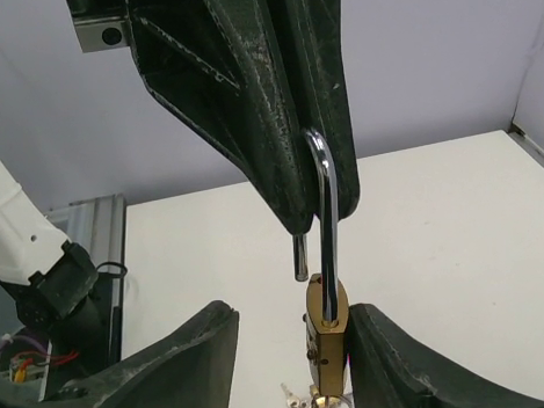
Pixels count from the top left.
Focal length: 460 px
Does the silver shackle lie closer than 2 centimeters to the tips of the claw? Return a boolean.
false
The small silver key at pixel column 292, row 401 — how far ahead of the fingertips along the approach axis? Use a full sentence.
Along the gripper's pointing direction, the small silver key at pixel column 292, row 401 lies ahead of the fingertips by 11.6 centimeters.
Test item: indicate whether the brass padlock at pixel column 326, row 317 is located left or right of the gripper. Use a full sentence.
Relative to the gripper, the brass padlock at pixel column 326, row 317 is on the right.
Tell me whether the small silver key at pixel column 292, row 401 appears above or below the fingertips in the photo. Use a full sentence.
In the photo, the small silver key at pixel column 292, row 401 is below the fingertips.
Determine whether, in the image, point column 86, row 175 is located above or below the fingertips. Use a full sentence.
Point column 86, row 175 appears above the fingertips in the image.
